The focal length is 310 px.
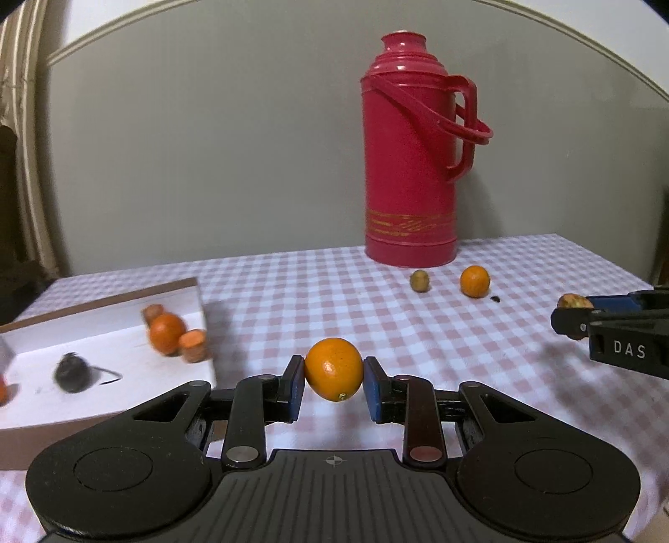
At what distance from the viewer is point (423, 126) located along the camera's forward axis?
36.5 cm

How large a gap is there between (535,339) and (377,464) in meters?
0.290

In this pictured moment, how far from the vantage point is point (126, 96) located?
16.76 inches

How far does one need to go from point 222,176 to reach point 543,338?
554mm

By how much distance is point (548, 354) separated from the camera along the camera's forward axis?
246 mm

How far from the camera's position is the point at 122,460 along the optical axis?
0.049 metres

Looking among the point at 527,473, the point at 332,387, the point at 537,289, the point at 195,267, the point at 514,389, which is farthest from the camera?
the point at 195,267

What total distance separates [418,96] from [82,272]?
0.769 m

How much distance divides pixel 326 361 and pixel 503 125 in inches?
24.71

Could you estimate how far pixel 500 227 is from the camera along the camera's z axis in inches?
23.70

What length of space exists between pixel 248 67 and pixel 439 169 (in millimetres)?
379

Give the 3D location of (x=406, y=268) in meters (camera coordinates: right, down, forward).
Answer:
(0.106, -0.030, 0.456)

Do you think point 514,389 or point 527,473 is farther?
point 514,389

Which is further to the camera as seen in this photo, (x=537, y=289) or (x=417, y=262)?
(x=417, y=262)

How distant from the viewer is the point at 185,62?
419 mm

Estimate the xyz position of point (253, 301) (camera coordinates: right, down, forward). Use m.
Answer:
(-0.102, 0.017, 0.382)

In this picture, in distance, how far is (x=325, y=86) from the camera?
47.0 centimetres

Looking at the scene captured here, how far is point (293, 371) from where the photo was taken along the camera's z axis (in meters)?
0.127

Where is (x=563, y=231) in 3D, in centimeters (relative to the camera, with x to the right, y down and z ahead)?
(56.4, -14.2, 61.6)

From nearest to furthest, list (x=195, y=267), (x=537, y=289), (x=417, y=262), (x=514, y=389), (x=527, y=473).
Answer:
(x=527, y=473) < (x=514, y=389) < (x=537, y=289) < (x=417, y=262) < (x=195, y=267)

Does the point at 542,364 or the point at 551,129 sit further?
the point at 551,129

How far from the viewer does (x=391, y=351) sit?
0.280 meters

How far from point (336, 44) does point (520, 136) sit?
0.418 m
